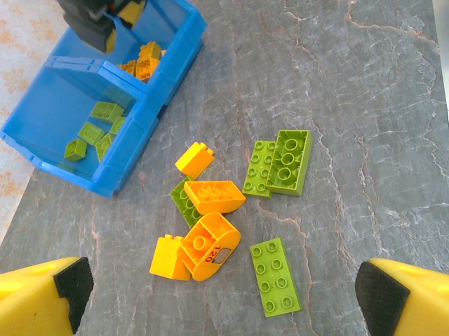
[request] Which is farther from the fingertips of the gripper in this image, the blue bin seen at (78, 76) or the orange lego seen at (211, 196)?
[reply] blue bin
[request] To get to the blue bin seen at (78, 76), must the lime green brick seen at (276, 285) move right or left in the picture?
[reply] left
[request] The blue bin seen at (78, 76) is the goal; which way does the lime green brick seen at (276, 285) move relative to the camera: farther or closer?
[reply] farther
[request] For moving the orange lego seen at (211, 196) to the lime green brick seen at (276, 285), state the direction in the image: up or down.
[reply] down
